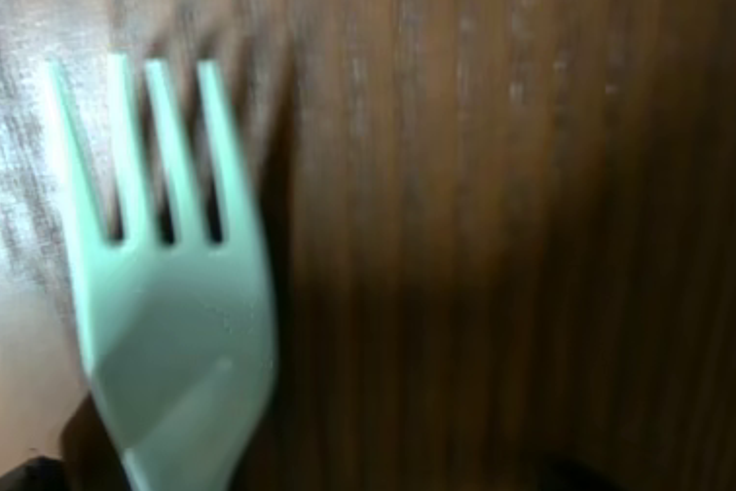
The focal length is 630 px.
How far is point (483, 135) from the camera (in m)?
0.075
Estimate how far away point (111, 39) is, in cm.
7.3
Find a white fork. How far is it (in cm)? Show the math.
Position in the image: (170, 299)
Opposite edges: (80, 349), (273, 320)
Apparent span = √((273 − 80)² + (349 − 320)²) = 195 px
Physical span ≈ 2.6 cm
Distance = focal length × physical span / apparent span = 630 × 2.6 / 195 = 8.4 cm
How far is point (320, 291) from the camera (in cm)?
8.4
